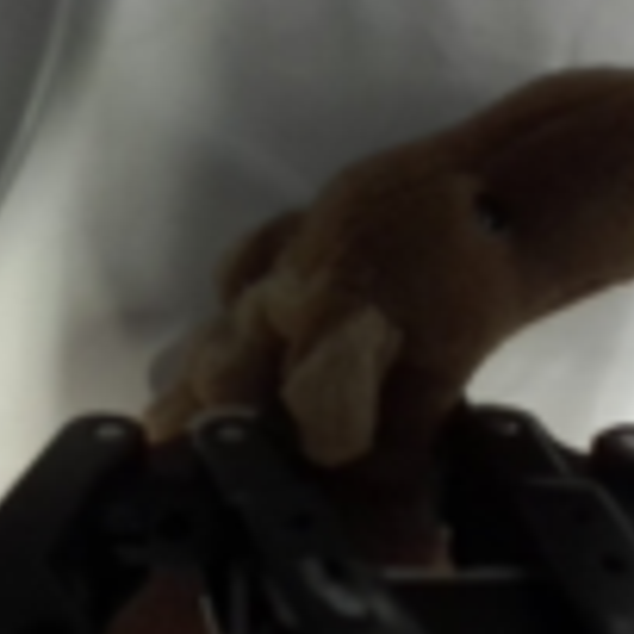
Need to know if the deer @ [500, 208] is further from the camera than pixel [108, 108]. No
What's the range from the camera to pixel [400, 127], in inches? 6.2 in
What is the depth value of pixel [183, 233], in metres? 0.158 m
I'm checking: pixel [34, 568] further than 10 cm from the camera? No
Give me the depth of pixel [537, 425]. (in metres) 0.125 m
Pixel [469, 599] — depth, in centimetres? 8.8 cm
